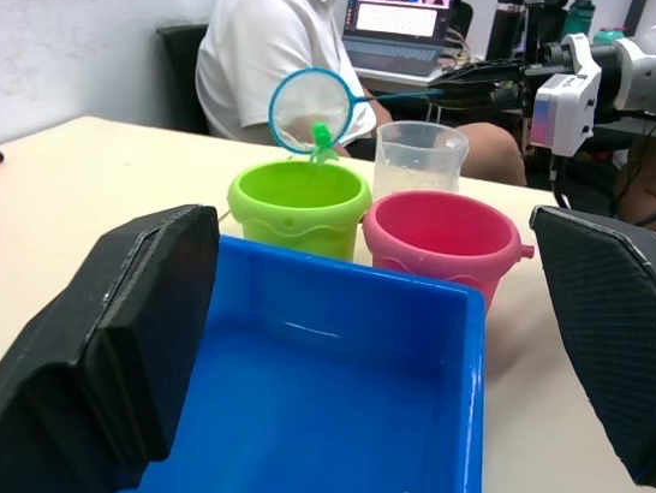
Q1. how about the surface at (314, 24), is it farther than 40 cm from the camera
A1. yes

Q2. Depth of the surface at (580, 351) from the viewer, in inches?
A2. roughly 3.1 in

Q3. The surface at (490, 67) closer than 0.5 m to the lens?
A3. yes

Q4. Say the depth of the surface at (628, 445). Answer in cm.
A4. roughly 6.8 cm

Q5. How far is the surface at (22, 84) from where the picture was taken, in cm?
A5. roughly 70.0 cm

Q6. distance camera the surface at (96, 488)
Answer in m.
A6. roughly 0.064 m

